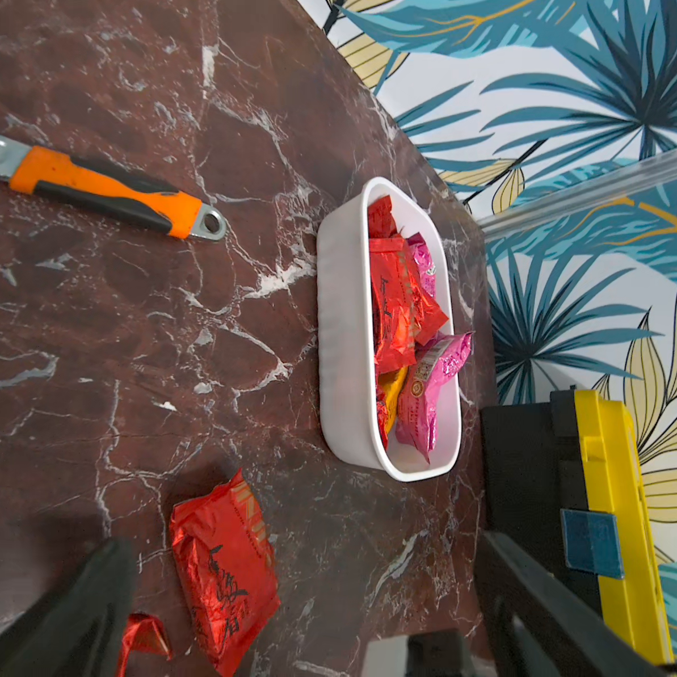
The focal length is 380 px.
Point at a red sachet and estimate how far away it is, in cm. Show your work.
Position in the image: (223, 553)
Opposite edges: (183, 589), (273, 562)
Size in the image = √((273 - 183)² + (589 - 562)²) = 94 px
True size ≈ 5.4 cm
Distance from the camera = focal length × true size / size in the image = 380 × 5.4 / 94 = 21.8 cm
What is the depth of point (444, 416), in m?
0.395
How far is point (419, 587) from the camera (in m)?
0.408
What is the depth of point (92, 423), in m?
0.199
